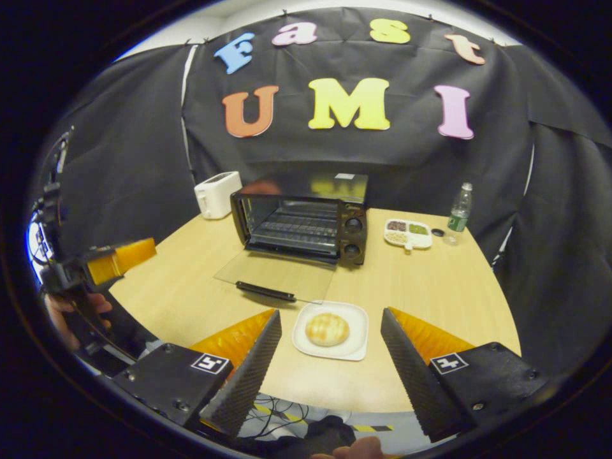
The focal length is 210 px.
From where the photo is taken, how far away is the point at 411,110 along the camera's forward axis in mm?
638

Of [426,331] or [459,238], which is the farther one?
[459,238]

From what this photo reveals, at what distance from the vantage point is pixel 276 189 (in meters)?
0.514

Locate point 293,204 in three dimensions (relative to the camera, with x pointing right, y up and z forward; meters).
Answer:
(-0.046, 0.102, 0.725)

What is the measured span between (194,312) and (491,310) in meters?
0.698

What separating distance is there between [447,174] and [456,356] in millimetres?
923

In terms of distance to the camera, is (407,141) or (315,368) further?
(407,141)

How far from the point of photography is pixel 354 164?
0.851 meters

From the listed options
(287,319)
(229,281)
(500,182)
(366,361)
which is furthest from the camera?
(500,182)

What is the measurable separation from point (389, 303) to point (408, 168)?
680mm

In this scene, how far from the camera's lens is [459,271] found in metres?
0.420

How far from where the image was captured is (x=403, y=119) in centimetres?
67.5

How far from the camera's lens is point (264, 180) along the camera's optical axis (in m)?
0.607

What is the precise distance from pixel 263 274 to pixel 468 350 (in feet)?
1.613

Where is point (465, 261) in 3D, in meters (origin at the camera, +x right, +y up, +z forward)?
(0.451, -0.104, 0.445)

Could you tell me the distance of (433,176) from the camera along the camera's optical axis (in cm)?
74.2

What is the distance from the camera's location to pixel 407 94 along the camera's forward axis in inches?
23.68

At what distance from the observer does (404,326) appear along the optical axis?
0.350ft

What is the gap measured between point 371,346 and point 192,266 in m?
0.539

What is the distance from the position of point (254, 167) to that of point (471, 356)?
107.7 centimetres

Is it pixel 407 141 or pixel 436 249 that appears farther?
pixel 407 141

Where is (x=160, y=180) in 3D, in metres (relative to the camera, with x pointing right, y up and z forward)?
(-0.763, 0.286, 0.827)

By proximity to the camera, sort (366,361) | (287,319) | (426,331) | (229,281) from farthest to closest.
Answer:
(229,281), (287,319), (366,361), (426,331)
